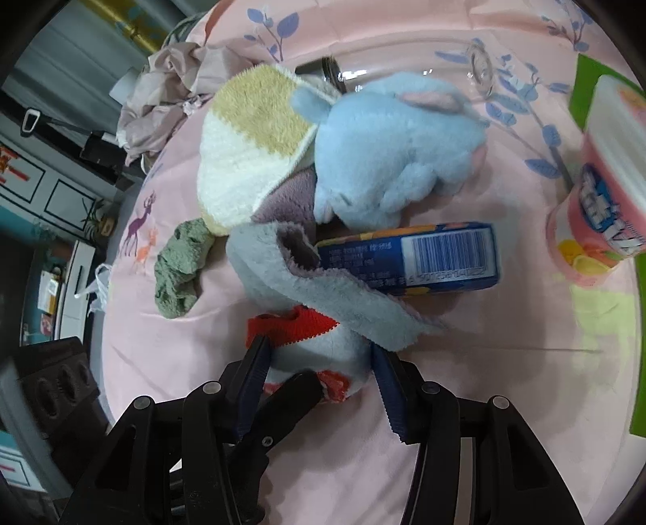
Input: farther from camera: point [175, 238] than point [434, 301]?
Output: yep
Input: I'd like the distance from the camera to point [132, 300]. Tell me briefly.
Output: Looks like 263mm.
Input: Assess if point [378, 209] is at a larger distance from the camera than point [122, 243].
Output: nope
Input: How far from the camera would you say point [374, 458] is? Answer in a sentence.
Output: Its depth is about 111mm.
